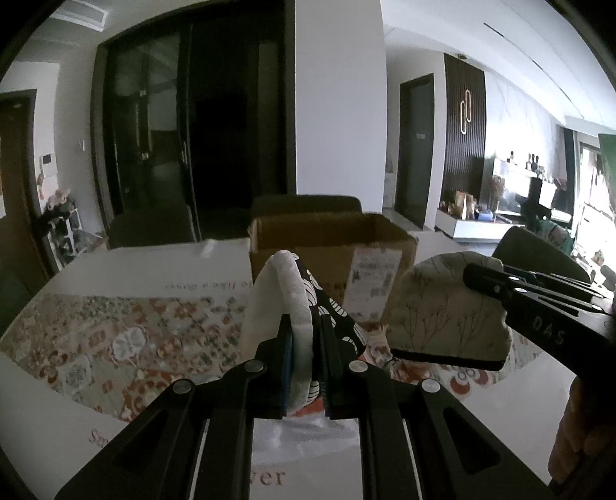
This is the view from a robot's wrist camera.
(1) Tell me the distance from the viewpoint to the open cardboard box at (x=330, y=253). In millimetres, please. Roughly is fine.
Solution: 298 mm
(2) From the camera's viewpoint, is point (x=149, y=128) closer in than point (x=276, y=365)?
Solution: no
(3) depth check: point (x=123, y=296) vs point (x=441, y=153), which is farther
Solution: point (x=441, y=153)
